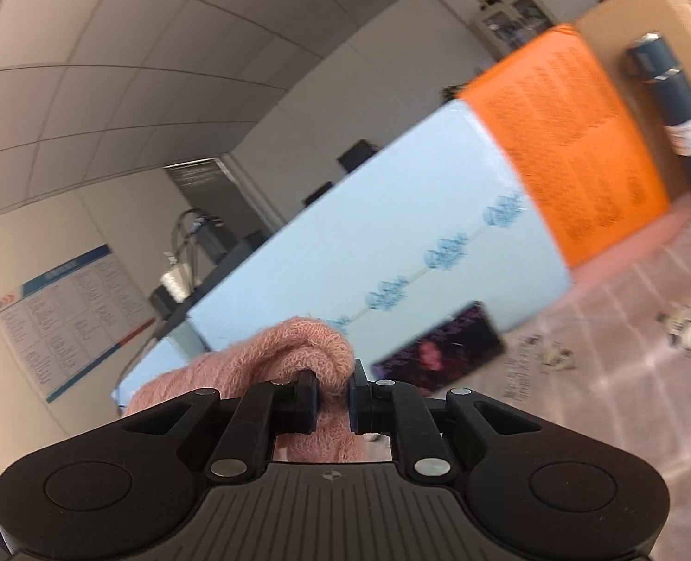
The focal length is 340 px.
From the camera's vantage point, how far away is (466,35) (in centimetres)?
294.8

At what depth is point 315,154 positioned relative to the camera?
4021 mm

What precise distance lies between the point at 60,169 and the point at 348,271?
275.7 centimetres

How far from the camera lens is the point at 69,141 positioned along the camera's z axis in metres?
1.74

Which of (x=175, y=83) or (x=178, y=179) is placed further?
(x=178, y=179)

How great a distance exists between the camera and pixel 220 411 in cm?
8.3

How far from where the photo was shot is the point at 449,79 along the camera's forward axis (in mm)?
3228

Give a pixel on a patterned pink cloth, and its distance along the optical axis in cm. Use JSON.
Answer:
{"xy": [619, 328], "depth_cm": 25.8}

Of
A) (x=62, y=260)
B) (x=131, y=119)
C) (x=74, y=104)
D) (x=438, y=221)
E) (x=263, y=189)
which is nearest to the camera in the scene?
(x=438, y=221)

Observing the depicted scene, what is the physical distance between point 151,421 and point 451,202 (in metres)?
0.37

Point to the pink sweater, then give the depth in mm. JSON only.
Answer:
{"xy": [295, 347], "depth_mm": 122}

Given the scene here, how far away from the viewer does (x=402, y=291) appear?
407mm

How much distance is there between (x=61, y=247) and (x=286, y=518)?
2883 millimetres

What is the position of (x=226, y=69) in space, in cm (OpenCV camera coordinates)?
(-102.0, -185.9, 249.6)

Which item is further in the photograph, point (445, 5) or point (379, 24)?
point (379, 24)

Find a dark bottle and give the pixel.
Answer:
(670, 92)

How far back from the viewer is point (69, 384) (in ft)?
5.27

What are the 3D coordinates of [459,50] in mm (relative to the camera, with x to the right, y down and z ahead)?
(1280, -2518, 3049)

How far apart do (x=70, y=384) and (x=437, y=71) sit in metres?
4.37

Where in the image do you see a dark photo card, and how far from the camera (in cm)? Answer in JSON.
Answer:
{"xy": [438, 351], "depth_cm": 40.5}

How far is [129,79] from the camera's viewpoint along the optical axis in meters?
1.72
